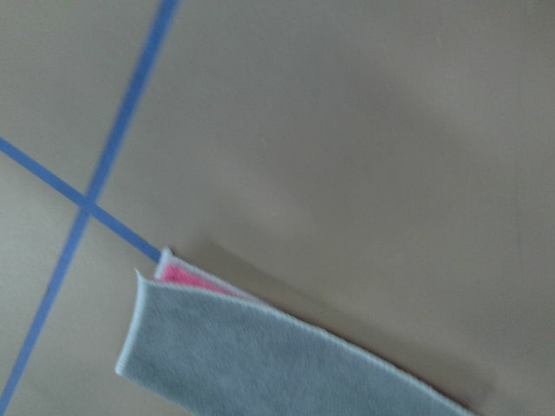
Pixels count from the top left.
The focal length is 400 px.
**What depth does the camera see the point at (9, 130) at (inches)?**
12.2 inches.

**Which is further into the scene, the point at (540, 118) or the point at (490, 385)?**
The point at (490, 385).

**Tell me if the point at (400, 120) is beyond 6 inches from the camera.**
Yes.

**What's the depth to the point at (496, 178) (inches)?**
8.8 inches.

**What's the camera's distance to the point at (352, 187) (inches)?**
9.7 inches.

